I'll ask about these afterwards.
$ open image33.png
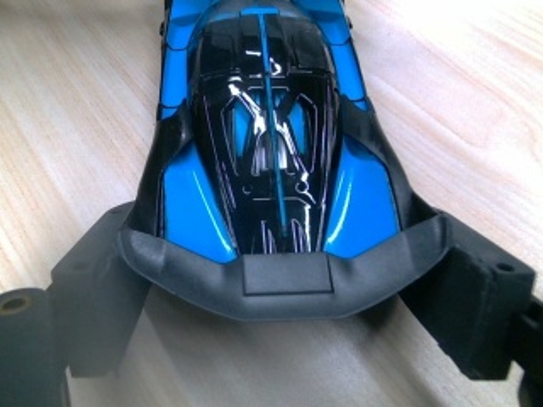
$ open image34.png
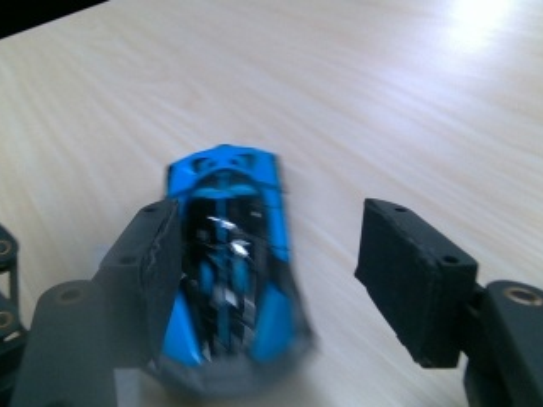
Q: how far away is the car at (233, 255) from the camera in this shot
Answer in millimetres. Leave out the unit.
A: 160
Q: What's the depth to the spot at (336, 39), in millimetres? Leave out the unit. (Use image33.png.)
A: 125
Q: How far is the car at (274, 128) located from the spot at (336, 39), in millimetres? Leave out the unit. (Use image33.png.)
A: 52
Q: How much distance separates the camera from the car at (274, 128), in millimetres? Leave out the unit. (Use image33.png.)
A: 93
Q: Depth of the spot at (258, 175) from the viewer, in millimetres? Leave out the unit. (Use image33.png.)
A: 89
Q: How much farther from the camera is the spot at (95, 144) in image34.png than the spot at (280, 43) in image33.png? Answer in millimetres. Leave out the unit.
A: 164
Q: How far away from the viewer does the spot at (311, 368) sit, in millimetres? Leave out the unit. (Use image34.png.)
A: 159
